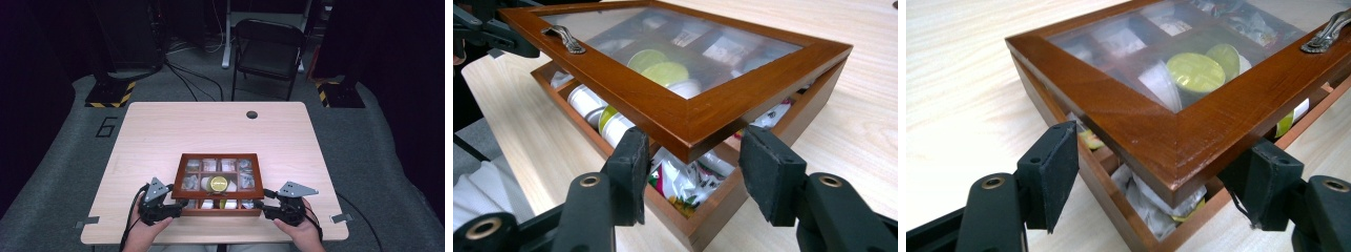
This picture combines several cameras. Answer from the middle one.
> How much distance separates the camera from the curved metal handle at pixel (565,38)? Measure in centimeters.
15.2 centimeters
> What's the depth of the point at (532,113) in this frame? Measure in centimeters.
29.1 centimeters
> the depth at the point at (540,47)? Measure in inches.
6.3 inches
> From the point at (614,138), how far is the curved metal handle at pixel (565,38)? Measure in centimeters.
7.8 centimeters
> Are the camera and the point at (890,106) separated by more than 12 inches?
no
